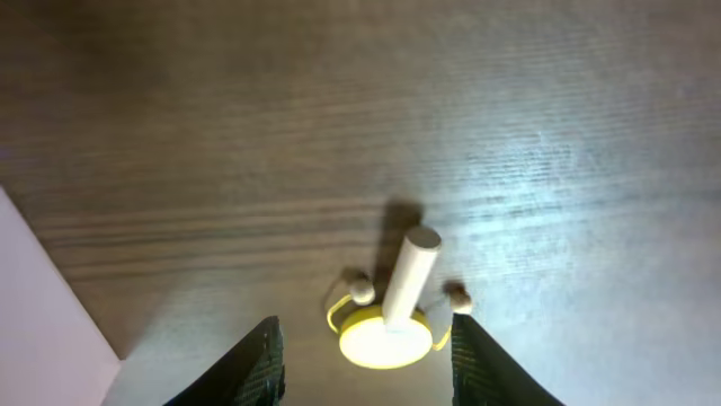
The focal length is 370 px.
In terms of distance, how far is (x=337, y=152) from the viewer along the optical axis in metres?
0.143

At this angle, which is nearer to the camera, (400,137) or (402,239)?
(400,137)

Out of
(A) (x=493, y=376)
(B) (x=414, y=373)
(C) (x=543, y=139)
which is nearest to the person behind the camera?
(A) (x=493, y=376)

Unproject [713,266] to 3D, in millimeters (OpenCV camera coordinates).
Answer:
(188, 34, 191)

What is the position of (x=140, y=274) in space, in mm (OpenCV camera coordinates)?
(-104, 35, 175)

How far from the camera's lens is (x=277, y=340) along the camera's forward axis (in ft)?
0.299

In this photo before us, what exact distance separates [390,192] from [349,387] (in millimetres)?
153

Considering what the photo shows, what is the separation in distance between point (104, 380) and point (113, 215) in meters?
0.103

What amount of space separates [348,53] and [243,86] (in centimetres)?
3.8

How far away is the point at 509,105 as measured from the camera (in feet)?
0.445

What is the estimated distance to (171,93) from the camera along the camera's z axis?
12.7cm

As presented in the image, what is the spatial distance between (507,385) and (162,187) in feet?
0.462

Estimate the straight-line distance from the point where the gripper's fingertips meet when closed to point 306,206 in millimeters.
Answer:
73

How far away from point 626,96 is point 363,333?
0.157 meters

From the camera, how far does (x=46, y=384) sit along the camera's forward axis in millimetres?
155

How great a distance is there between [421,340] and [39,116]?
0.195 meters

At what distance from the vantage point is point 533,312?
0.206m

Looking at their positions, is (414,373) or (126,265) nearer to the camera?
(126,265)

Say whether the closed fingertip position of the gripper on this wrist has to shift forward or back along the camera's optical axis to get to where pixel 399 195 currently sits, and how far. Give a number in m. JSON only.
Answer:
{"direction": "forward", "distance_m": 0.061}

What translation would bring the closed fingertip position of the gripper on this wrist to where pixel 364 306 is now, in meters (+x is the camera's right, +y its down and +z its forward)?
(0.004, 0.020, 0.098)

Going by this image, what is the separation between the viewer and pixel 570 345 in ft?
0.743

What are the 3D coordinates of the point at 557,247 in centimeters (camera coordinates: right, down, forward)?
(9.8, 2.2, 17.8)

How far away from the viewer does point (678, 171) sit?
156mm

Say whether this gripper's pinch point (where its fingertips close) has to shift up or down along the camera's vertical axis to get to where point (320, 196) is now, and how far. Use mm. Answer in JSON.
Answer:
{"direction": "up", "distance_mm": 37}

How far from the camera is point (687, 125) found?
0.144 meters

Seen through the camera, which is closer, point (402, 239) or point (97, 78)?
point (97, 78)

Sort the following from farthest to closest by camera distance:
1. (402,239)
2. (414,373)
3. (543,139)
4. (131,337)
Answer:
(414,373), (131,337), (402,239), (543,139)
